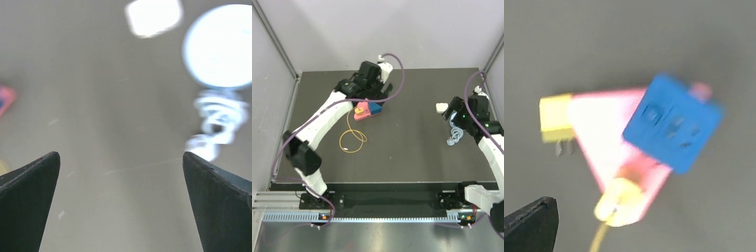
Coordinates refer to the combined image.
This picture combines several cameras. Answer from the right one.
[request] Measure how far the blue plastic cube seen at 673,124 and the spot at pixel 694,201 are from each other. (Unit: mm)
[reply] It comes to 123mm.
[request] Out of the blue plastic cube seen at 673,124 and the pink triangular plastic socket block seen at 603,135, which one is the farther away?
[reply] The pink triangular plastic socket block is more distant.
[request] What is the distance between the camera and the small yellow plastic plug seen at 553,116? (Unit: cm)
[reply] Roughly 40cm from the viewpoint.
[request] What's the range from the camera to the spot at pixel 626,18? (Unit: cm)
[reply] Roughly 40cm.
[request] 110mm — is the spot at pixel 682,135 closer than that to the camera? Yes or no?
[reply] No
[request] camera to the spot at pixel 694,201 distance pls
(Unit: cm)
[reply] It's 37cm away.
